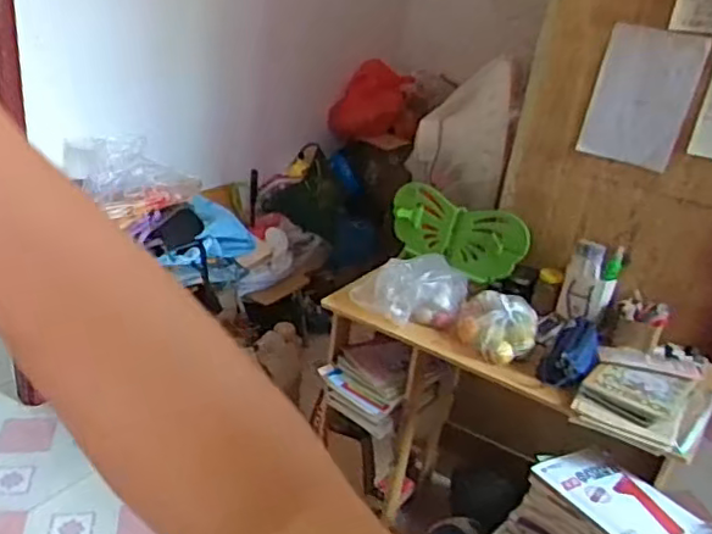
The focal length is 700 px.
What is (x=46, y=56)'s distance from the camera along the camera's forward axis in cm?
235.3

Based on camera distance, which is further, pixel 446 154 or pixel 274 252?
pixel 274 252

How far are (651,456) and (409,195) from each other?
3.319 feet

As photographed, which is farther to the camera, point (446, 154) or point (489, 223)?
point (446, 154)

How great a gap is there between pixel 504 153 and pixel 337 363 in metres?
0.784

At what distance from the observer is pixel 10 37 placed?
2.081m

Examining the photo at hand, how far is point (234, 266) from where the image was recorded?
8.228ft

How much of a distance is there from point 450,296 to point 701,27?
2.891ft

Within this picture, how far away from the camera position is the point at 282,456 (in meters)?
0.268

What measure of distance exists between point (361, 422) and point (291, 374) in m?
0.504

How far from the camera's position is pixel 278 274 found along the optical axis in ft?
9.337

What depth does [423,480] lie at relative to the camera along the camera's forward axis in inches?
89.18

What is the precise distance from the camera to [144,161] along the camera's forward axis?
2.427 metres

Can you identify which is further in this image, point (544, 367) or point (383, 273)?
point (383, 273)

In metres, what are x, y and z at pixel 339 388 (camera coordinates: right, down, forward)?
(-0.046, 0.336, 1.918)

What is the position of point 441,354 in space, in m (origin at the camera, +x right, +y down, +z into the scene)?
(0.205, 0.211, 1.694)

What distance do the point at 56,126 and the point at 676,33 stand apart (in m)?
1.971

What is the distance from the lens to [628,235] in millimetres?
1837

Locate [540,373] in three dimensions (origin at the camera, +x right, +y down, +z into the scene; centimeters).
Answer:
(41.6, 24.3, 160.9)

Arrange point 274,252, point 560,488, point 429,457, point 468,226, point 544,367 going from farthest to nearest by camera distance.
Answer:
point 274,252 > point 429,457 > point 468,226 > point 544,367 > point 560,488

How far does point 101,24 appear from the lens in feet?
7.565

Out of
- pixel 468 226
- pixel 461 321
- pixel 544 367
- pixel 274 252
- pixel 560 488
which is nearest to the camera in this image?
pixel 560 488

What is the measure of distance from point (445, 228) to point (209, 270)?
34.32 inches
